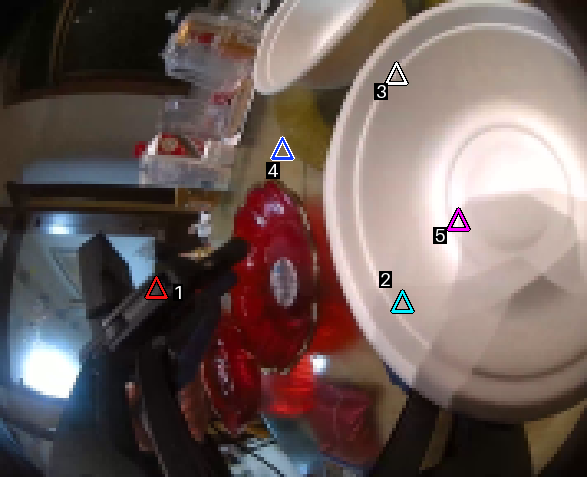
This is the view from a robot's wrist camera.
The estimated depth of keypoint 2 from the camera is 7.1 centimetres.
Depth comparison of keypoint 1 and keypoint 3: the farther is keypoint 1.
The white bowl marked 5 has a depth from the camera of 7.7 centimetres.
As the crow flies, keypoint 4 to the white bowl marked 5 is 23.2 centimetres.
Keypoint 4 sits 26.6 centimetres from the camera.
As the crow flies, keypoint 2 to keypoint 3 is 8.5 centimetres.
